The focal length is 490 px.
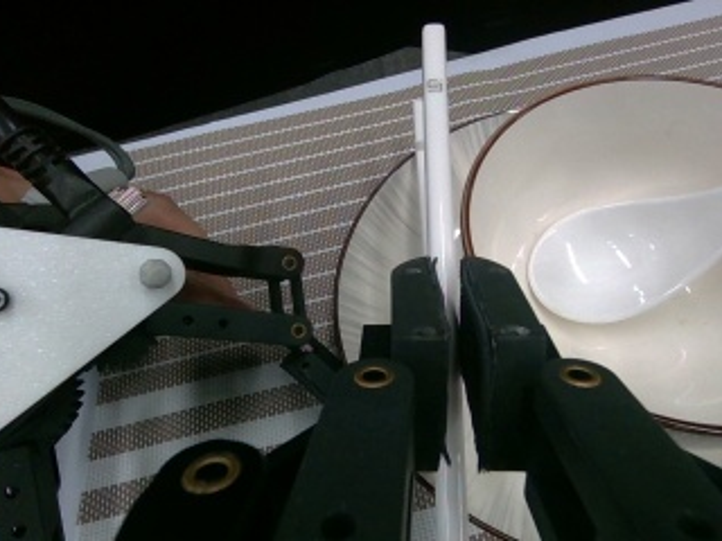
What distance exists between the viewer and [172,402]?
0.21 m

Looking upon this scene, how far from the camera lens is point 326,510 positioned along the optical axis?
50mm

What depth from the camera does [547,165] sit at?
0.17 meters

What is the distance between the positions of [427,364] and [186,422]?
0.15 metres

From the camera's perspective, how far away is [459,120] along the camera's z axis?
10.27 inches

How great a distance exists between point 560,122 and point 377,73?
0.18 metres

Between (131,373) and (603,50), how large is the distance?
0.30 meters

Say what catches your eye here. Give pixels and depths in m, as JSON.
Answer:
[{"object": "chopstick", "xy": [436, 170], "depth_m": 0.118}]

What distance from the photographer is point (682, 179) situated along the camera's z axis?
158 mm

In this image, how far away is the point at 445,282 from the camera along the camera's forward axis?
10.1 centimetres

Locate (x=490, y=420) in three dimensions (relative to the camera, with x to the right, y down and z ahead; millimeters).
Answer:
(20, 23, 75)

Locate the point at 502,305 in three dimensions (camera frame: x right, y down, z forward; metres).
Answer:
(0.024, 0.006, 0.081)

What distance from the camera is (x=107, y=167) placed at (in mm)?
290

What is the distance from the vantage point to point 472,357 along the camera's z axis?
83 millimetres

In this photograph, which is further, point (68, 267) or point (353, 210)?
point (353, 210)

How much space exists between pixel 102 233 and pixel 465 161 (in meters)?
0.16

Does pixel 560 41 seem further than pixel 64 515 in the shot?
Yes

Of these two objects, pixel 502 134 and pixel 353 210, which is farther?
pixel 353 210
